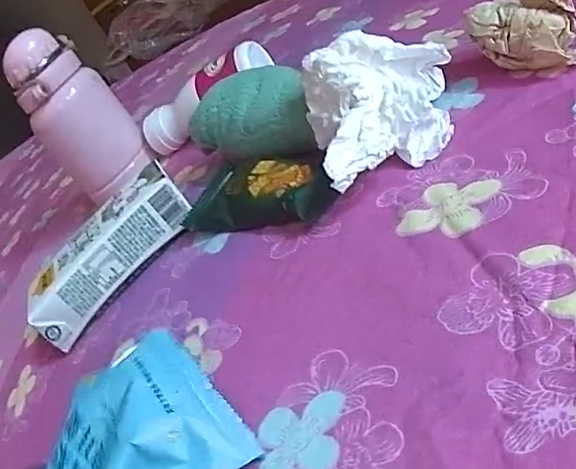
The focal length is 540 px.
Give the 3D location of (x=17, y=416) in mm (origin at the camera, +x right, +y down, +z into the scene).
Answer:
(-189, 103, 314)

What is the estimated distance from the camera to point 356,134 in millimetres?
235

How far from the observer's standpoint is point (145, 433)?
0.18 metres

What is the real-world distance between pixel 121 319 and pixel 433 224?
0.19 m

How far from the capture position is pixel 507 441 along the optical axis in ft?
0.43

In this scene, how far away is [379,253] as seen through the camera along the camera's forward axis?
217 millimetres

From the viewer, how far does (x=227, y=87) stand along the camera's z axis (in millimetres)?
323

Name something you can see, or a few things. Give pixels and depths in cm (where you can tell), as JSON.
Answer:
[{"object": "crumpled white tissue", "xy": [378, 104], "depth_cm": 23.9}, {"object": "dark green packet", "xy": [264, 192], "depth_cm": 26.8}, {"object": "white carton", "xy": [107, 262], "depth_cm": 30.5}, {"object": "small white bottle", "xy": [203, 95]}, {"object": "green cloth", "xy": [256, 122], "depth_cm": 30.0}, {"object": "pink bottle", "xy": [72, 122], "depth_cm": 39.4}]

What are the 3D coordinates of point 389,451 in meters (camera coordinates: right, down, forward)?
(0.029, 0.065, 0.151)

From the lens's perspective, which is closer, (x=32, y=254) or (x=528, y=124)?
(x=528, y=124)

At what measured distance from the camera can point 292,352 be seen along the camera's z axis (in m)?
0.20

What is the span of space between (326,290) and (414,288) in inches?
1.59

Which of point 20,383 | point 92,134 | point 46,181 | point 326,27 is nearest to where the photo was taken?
point 20,383

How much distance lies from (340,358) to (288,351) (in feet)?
0.08

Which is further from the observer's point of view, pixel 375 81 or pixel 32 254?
pixel 32 254

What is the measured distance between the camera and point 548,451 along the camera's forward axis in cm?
12.3

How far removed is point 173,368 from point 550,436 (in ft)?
0.45

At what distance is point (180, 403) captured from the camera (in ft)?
0.62
